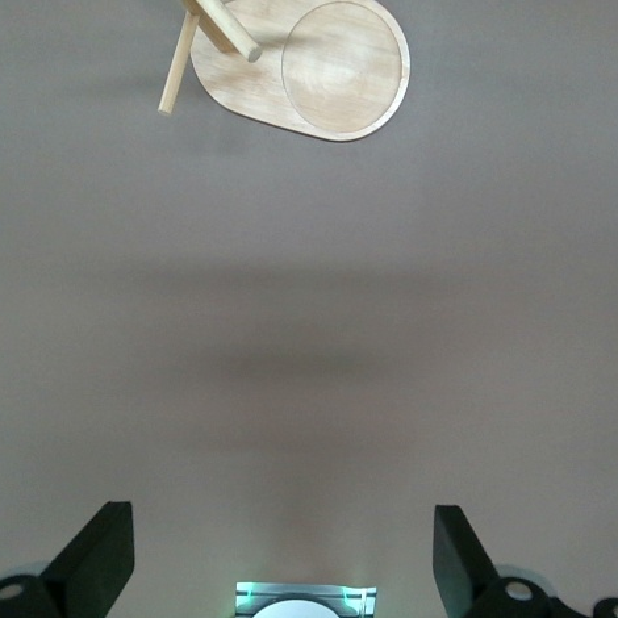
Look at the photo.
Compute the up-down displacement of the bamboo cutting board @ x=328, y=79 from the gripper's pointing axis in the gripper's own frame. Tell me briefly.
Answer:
You need 269 millimeters up.
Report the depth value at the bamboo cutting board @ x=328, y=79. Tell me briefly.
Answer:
The depth is 498 millimeters.
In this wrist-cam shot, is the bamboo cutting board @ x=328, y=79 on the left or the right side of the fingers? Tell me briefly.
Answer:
Confirmed: right.
